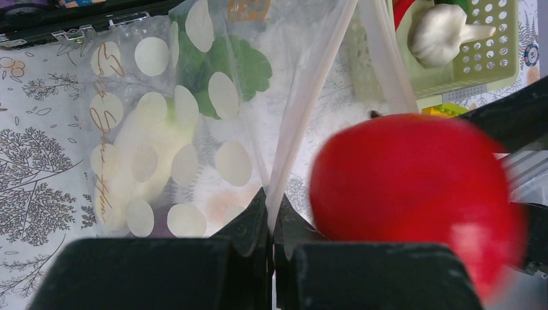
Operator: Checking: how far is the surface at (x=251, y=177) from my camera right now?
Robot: Its depth is about 32.2 centimetres.
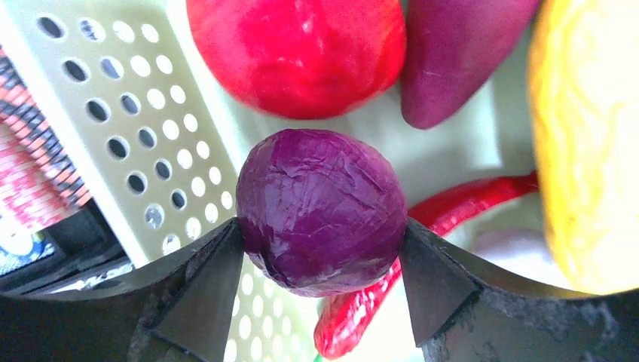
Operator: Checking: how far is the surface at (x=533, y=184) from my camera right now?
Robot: Its depth is about 15.3 centimetres.
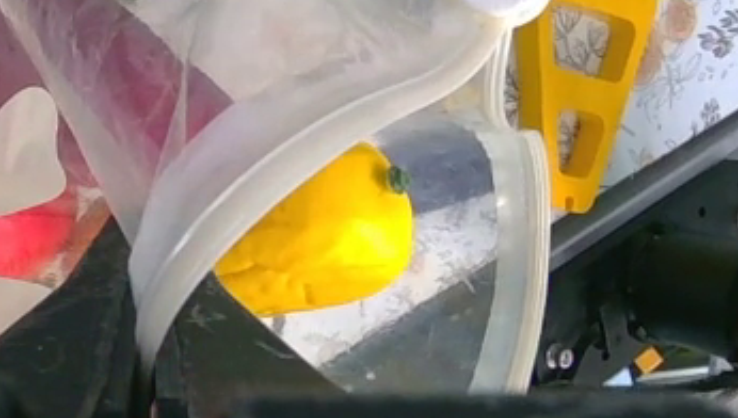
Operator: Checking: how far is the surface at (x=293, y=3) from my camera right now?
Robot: Its depth is about 12.9 centimetres.
